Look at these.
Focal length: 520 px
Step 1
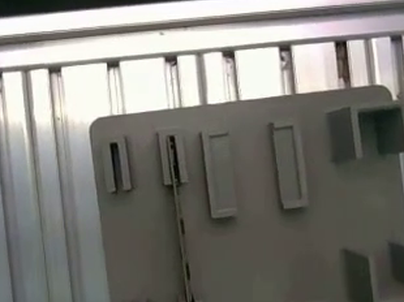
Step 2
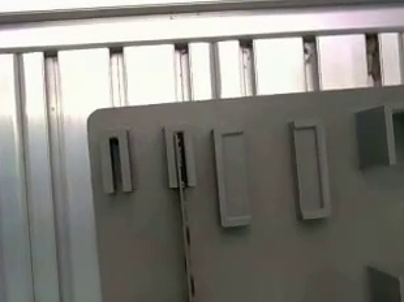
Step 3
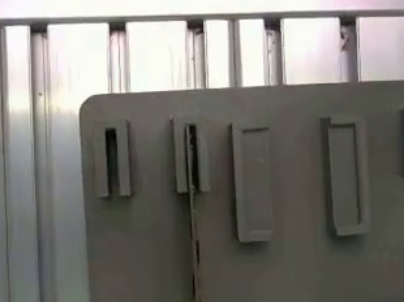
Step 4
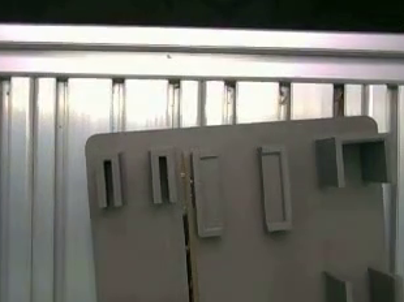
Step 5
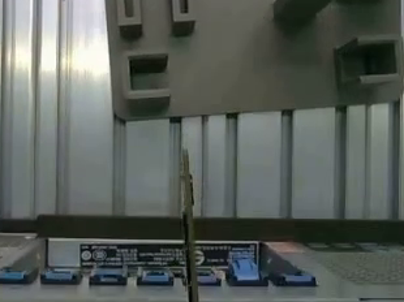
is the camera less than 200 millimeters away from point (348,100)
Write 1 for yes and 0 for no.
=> 0
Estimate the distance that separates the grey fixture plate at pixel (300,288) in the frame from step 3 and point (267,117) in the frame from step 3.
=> Around 87 millimeters.
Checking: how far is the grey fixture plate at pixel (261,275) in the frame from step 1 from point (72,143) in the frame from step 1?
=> It comes to 156 millimeters.
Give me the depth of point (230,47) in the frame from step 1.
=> 360 millimeters or so.
